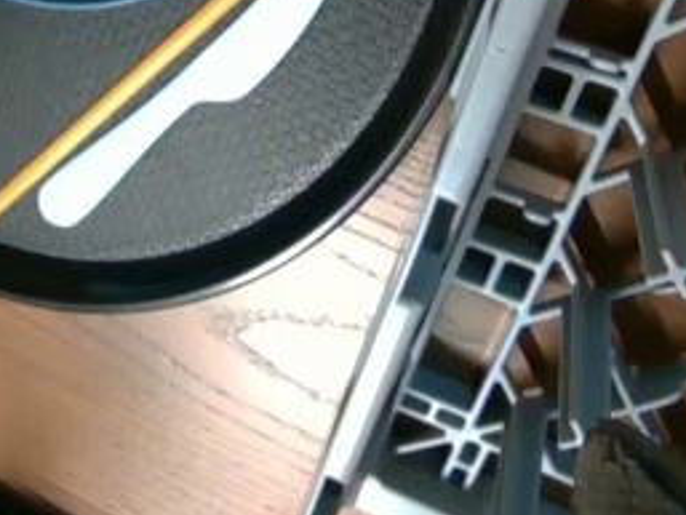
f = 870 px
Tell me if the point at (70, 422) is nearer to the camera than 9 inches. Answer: No
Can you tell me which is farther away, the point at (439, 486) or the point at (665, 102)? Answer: point at (439, 486)
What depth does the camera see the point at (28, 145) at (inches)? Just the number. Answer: 13.9
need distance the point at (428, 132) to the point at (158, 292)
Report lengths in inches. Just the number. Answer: 5.0
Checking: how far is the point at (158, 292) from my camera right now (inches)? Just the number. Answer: 13.8
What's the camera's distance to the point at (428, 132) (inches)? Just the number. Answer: 12.1
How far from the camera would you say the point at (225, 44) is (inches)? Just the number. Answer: 12.1
